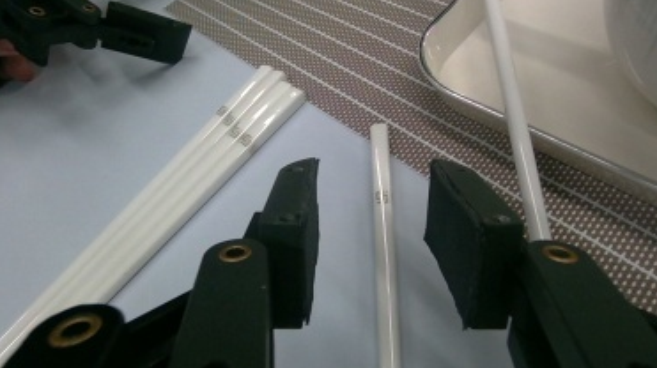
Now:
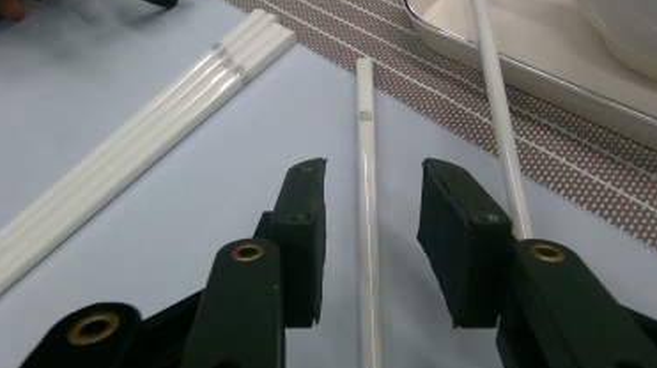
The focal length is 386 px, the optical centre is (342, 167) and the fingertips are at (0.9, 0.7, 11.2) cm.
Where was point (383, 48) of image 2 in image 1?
[399, 108]
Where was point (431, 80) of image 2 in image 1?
[453, 147]
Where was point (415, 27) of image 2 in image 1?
[433, 81]
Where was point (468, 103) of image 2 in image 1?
[495, 175]
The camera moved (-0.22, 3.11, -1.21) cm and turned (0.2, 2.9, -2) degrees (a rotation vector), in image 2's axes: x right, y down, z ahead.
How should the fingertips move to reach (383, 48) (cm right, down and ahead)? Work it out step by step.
Match in image 1: (399, 108)
Lens distortion: small
Corrected for the turn = (399, 108) rotated by (-0.2, -2.9, 2) degrees = (381, 111)
Shift in y = 111 − 48 = 63 px
Pixels from centre = 111 − 167 = -56 px
Depth = (focal length × move down − pixels from centre × move ahead) ÷ shift = (386 × 3.11 − (-56) × (-1.21)) ÷ 63 = (1200.46 − 67.76) ÷ 63 = 1132.7 ÷ 63 = 18.0 cm
Right of the camera = (x − centre x) × depth ÷ focal length = (383 − 342) × 18.0 ÷ 386 = 1.9 cm
Down from the camera = (y − centre y) × depth ÷ focal length = (48 − 167) × 18.0 ÷ 386 = -5.5 cm
From the fingertips = (right, down, depth) − fingertips = (1.9, -5.5, 18.0) − (0.9, 0.7, 11.2) = (1.0, -6.2, 6.8) cm
Would closing now pinch that exact spot? no
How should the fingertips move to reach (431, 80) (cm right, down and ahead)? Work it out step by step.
Match in image 1: (453, 147)
Lens distortion: small
Corrected for the turn = (453, 147) rotated by (-0.2, -2.9, 2) degrees = (433, 152)
Shift in y = 152 − 80 = 72 px
Pixels from centre = 152 − 167 = -15 px
Depth = (focal length × move down − pixels from centre × move ahead) ÷ shift = (386 × 3.11 − (-15) × (-1.21)) ÷ 72 = (1200.46 − 18.15) ÷ 72 = 1182.31 ÷ 72 = 16.4 cm
Right of the camera = (x − centre x) × depth ÷ focal length = (431 − 342) × 16.4 ÷ 386 = 3.8 cm
Down from the camera = (y − centre y) × depth ÷ focal length = (80 − 167) × 16.4 ÷ 386 = -3.7 cm
From the fingertips = (right, down, depth) − fingertips = (3.8, -3.7, 16.4) − (0.9, 0.7, 11.2) = (2.9, -4.4, 5.2) cm
Would closing now pinch that exact spot? no
